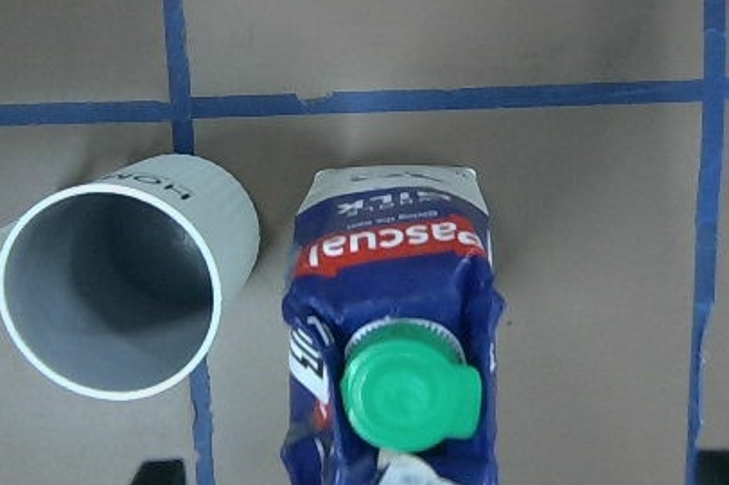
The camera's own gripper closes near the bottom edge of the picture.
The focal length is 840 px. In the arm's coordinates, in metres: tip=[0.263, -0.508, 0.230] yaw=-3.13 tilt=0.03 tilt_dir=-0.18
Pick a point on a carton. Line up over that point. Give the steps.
Carton: at (394, 367)
Spot straight below the gripper: (425, 348)
Error right in the image ≈ -0.008 m
Error up in the image ≈ -0.005 m
Image right, in the arm's axes = (cos(yaw), sin(yaw)) = (cos(-3.13), sin(-3.13)) = (-1.000, -0.012)
Image up, in the arm's axes = (-sin(yaw), cos(yaw)) = (0.012, -1.000)
Move = error right × image right + error up × image up = -0.008 × (-1.000, -0.012) + (-0.005) × (0.012, -1.000) = (0.008, 0.005) m
New position = tip + move = (0.263, -0.508) + (0.008, 0.005) = (0.271, -0.503) m
Length of the move = √(0.008² + 0.005²) = 0.009 m
Lined up already (within 0.02 m)? 0.009 < 0.02, so yes
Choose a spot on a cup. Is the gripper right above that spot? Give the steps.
Cup: at (110, 288)
Spot straight below the gripper: (425, 348)
Error right in the image ≈ -0.142 m
Error up in the image ≈ -0.018 m (measured in the arm's xy plane; from this camera angle, the point appears above the landing spot)
Image right, in the arm's axes = (cos(yaw), sin(yaw)) = (cos(-3.13), sin(-3.13)) = (-1.000, -0.012)
Image up, in the arm's axes = (-sin(yaw), cos(yaw)) = (0.012, -1.000)
Move = error right × image right + error up × image up = -0.142 × (-1.000, -0.012) + (-0.018) × (0.012, -1.000) = (0.142, 0.020) m
New position = tip + move = (0.263, -0.508) + (0.142, 0.020) = (0.405, -0.488) m
Length of the move = √(0.142² + 0.020²) = 0.143 m
Lined up (within 0.02 m)? 0.143 ≥ 0.02, so no
